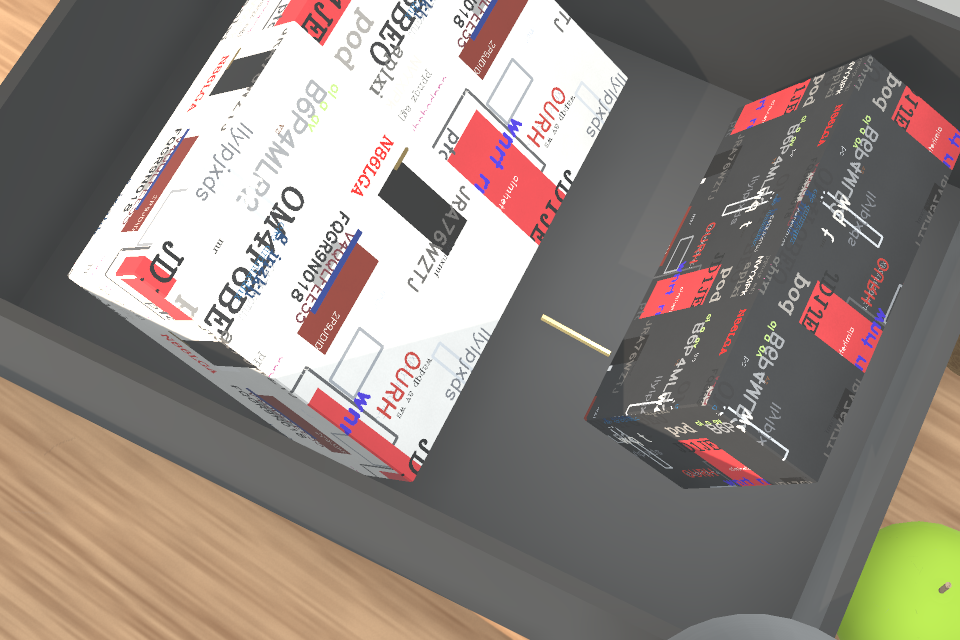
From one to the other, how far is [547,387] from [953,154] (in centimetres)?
20.9

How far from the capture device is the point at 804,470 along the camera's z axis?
624 mm

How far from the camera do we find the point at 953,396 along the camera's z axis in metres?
0.730

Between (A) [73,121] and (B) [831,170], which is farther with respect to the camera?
(A) [73,121]

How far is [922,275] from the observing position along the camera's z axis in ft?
2.463

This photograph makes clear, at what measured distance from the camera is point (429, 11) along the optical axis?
668 millimetres

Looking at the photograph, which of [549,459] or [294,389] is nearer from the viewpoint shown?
[294,389]

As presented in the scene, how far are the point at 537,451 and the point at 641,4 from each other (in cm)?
22.4

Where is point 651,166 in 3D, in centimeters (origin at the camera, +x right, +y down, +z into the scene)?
(8.5, -7.6, 77.3)

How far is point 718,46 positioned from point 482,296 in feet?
0.602

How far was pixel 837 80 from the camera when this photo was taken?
2.224 feet

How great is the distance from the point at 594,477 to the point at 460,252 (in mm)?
123

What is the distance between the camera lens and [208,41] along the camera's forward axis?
80.0 centimetres

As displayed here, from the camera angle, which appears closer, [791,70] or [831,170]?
[831,170]

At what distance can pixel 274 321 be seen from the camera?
622 mm

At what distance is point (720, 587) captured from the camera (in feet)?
2.275

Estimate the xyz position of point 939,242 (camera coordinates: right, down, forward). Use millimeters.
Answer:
(223, -38, 757)

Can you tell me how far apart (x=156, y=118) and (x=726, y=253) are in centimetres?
30.1

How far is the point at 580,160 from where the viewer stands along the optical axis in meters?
0.721

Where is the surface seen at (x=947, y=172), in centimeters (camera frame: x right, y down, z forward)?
(20.3, -6.4, 67.8)

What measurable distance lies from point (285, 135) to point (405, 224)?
0.068 m
